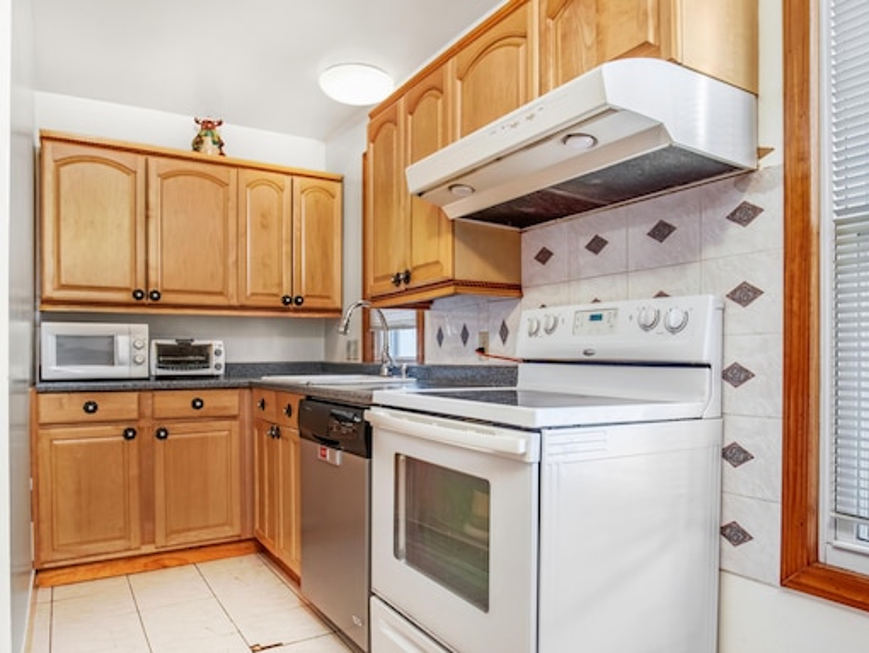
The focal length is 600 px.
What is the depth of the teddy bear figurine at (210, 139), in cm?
346.1
